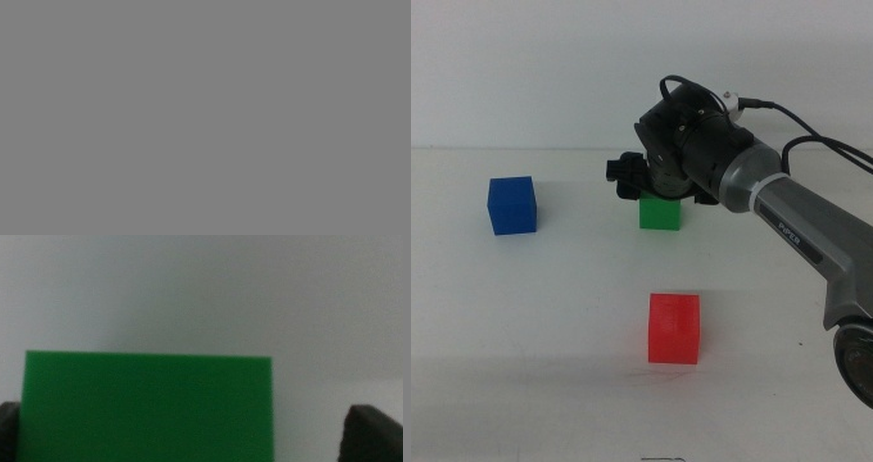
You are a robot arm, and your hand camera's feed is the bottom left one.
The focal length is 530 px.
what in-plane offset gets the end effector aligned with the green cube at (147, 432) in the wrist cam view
0.3 inches to the left and 0.3 inches up

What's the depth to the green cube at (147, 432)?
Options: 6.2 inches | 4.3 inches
4.3 inches

